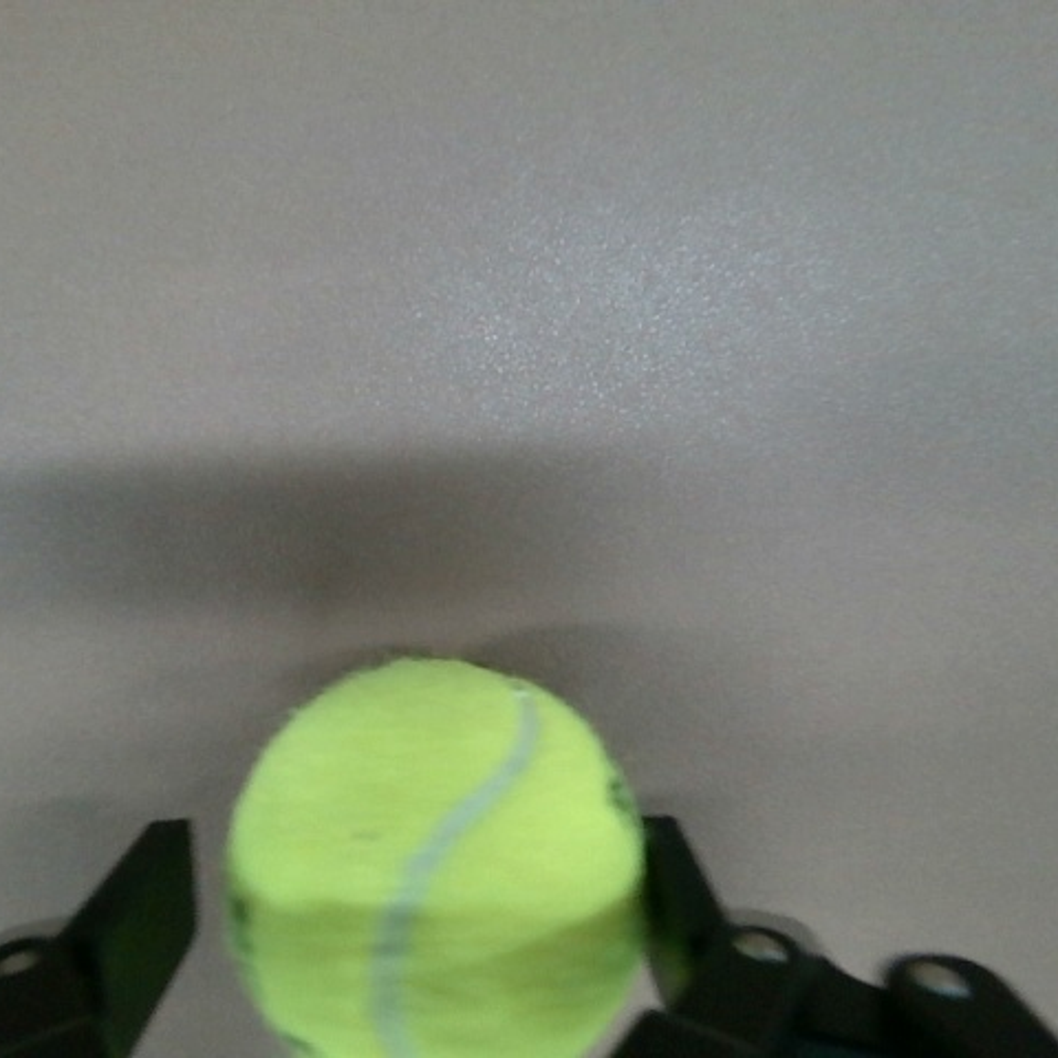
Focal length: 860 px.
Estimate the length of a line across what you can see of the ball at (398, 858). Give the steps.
Physical span ≈ 6.1 cm
Opposite edges: (225, 858), (642, 858)
Apparent span = 642 - 225 = 417 px
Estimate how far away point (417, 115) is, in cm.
15.2
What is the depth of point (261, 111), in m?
0.151
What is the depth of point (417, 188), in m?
0.153
